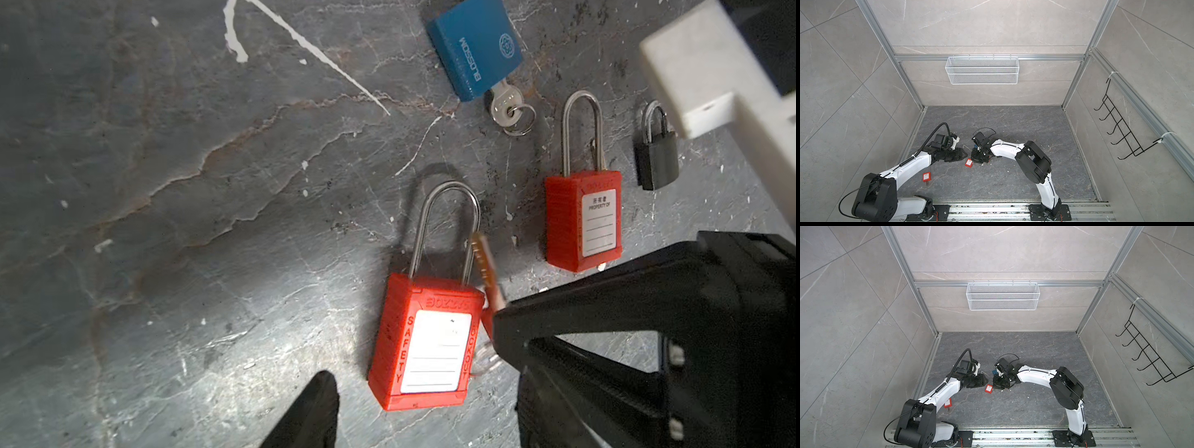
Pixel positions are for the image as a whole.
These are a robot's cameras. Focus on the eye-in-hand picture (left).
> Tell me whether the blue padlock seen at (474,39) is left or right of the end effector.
Right.
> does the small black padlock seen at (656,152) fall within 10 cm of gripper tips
No.
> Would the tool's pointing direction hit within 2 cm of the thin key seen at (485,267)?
No.
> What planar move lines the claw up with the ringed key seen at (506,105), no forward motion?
Right: 3.9 cm; up: 4.2 cm.
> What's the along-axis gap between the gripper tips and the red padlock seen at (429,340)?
About 4.4 cm.
